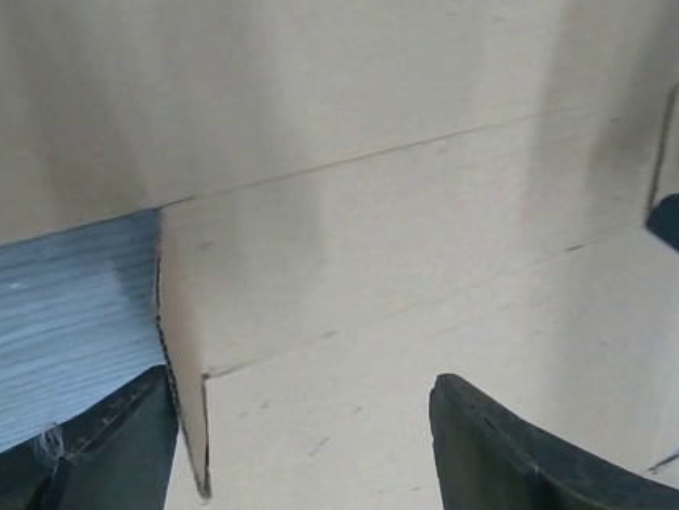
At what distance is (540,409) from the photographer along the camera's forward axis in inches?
11.61

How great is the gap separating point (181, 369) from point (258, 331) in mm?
33

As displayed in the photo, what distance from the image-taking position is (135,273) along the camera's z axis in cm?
17.4

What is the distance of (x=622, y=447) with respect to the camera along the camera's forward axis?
1.150 feet

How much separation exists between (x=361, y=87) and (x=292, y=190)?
3.6 cm

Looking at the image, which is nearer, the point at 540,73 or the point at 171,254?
the point at 171,254

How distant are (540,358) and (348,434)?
0.10 meters

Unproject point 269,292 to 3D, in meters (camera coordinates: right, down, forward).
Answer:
(-0.022, 0.012, 0.197)

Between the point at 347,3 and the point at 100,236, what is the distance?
0.09 meters

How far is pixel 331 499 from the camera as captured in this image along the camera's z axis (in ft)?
0.83

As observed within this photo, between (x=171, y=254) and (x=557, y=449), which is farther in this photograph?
(x=171, y=254)

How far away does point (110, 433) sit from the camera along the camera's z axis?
9.7cm

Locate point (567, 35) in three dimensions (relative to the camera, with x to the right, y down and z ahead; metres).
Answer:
(0.074, -0.071, 0.211)

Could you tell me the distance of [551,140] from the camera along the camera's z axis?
0.745ft

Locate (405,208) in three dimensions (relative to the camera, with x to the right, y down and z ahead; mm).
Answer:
(22, -15, 209)

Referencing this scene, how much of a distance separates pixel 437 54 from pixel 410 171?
36 millimetres

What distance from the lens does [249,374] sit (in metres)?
0.21

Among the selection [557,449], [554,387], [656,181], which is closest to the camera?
[557,449]

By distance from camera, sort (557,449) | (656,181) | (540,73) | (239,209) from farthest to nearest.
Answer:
(656,181) → (540,73) → (239,209) → (557,449)

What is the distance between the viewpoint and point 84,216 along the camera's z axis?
0.16 m

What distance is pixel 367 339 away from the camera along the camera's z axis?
0.22m

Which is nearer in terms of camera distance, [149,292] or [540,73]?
[149,292]

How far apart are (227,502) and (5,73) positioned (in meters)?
0.16
